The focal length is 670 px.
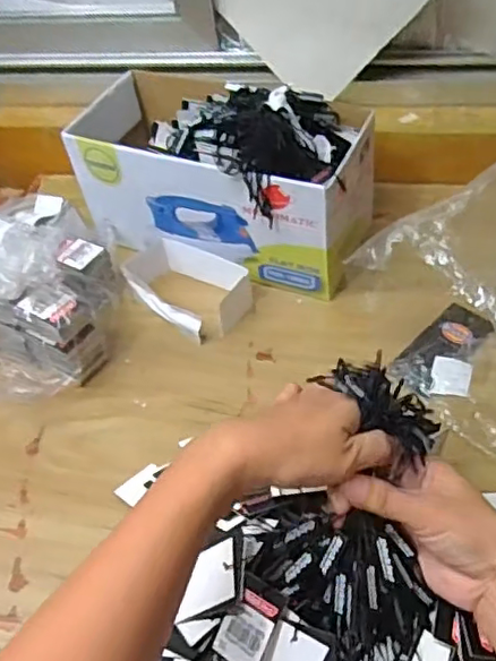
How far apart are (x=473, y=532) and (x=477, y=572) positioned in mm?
20

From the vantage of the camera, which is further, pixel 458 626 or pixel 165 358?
pixel 165 358

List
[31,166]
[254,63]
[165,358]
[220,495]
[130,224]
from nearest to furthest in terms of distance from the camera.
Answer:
1. [220,495]
2. [165,358]
3. [130,224]
4. [254,63]
5. [31,166]

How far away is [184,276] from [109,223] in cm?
10.5

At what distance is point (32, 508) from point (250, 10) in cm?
54.1

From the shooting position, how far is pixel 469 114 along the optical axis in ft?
2.356

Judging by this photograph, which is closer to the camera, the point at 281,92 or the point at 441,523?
the point at 441,523

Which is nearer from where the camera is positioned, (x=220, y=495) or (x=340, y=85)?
(x=220, y=495)

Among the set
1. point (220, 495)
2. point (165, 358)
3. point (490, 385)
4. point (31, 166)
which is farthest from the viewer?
point (31, 166)

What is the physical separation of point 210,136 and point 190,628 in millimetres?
399

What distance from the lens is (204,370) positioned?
62.1 cm

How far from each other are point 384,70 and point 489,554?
1.903ft

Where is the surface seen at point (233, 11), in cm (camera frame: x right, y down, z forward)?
(-1.4, -33.9, 72.8)

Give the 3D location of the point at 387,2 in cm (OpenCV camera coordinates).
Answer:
(13.3, -31.1, 64.2)

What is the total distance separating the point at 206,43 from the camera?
2.492ft

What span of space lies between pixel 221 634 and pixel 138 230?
16.82 inches

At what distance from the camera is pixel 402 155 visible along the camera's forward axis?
730 mm

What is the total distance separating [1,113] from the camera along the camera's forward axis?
856 mm

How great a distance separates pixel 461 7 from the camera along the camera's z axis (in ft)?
2.182

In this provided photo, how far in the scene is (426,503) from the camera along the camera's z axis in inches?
13.71

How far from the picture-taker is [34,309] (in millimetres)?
574

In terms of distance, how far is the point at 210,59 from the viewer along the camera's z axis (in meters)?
0.776

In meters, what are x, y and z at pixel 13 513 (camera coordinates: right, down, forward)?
(-0.186, 0.146, 0.541)
